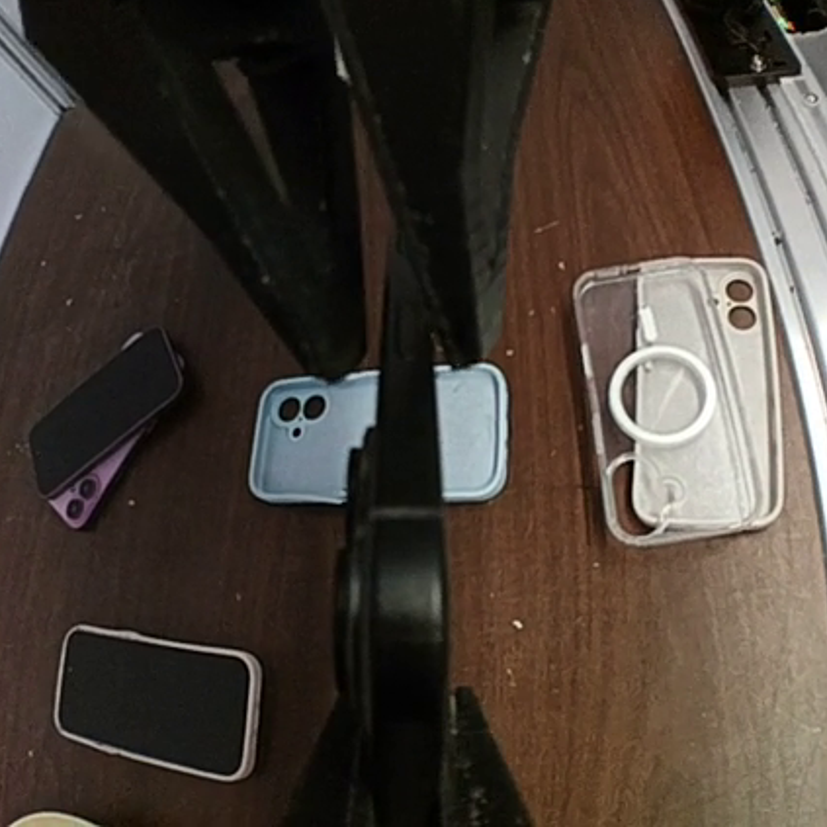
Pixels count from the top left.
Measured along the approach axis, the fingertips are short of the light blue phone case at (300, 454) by 10.6 in.
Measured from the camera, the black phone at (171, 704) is 13.1 in away.
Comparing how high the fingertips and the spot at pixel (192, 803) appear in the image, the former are higher.
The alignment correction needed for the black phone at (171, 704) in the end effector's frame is 5.3 in left and 8.7 in down.
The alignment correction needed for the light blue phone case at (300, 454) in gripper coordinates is 2.4 in left and 4.5 in down.
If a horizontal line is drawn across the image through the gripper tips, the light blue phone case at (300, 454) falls above it.
